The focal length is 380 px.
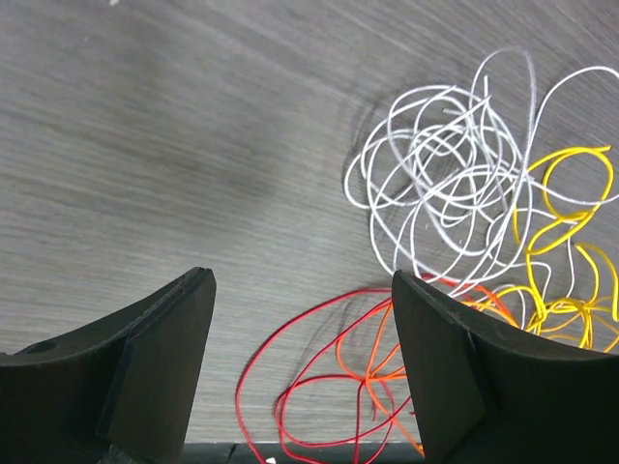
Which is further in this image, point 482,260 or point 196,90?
point 482,260

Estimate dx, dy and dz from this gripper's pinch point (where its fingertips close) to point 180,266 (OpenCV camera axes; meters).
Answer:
(-0.063, -0.002, 0.045)

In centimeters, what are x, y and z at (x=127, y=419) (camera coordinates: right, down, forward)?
(-3.8, 3.8, 7.8)

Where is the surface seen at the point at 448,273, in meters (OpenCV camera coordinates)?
(0.098, 0.028, 0.269)

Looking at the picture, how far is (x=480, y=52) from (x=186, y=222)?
194 millimetres

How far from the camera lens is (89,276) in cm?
17.9

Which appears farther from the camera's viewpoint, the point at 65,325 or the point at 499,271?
the point at 499,271

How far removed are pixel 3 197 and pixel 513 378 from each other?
19.2 centimetres

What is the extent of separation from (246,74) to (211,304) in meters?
0.107

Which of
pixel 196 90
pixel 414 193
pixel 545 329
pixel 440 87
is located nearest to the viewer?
pixel 196 90

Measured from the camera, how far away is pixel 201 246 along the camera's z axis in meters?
0.195

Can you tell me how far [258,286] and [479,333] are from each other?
14.9 cm

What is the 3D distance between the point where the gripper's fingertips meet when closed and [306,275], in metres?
0.076

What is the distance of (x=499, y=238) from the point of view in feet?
0.889

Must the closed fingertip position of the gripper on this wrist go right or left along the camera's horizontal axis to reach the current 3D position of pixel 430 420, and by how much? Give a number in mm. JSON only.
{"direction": "right", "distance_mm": 36}

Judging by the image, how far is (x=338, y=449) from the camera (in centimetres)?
28.5

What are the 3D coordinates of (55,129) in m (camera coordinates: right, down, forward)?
(-0.106, -0.044, 0.156)

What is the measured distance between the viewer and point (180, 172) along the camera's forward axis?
0.180 m

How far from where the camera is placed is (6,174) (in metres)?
0.155

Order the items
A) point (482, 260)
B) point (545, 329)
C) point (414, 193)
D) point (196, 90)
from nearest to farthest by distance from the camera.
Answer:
1. point (196, 90)
2. point (414, 193)
3. point (482, 260)
4. point (545, 329)

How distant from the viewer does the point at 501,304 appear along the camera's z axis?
28.3 cm

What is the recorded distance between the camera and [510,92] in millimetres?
240

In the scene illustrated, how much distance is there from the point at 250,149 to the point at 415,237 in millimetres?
122

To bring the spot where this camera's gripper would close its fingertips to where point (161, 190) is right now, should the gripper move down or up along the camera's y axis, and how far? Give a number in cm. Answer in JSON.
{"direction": "up", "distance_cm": 3.9}

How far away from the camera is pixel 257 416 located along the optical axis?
24.5 cm

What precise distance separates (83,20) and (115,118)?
3.8cm
